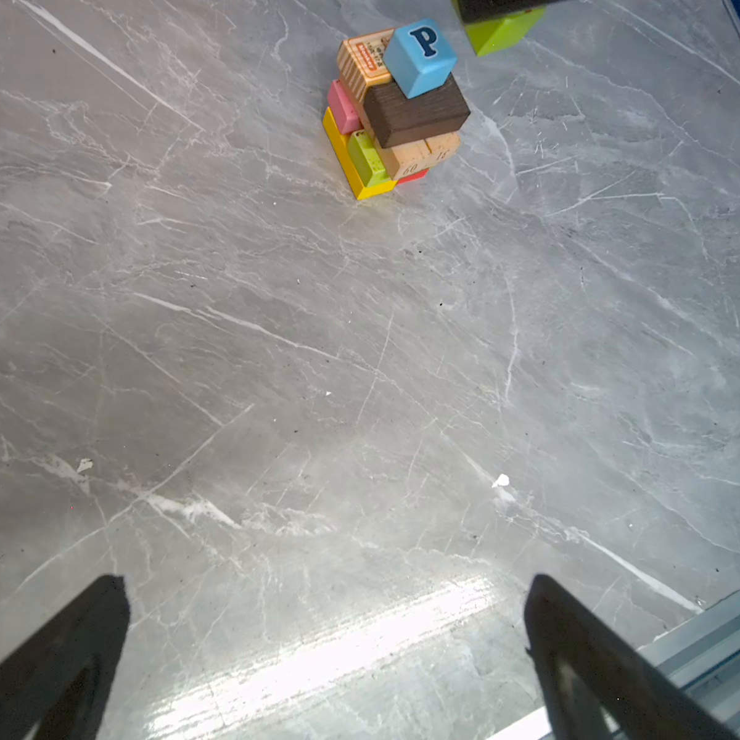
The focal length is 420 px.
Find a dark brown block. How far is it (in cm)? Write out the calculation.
Pixel: (414, 111)
Opposite edges: (366, 120), (462, 96)
Size in pixels = sqrt((462 - 366)^2 + (120 - 96)^2) = 99 px
Physical size ≈ 6.3 cm
Distance from the camera = focal length * physical size / size in pixels = 420 * 6.3 / 99 = 26.7 cm
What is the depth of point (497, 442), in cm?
27.8
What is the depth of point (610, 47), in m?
0.40
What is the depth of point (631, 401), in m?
0.31
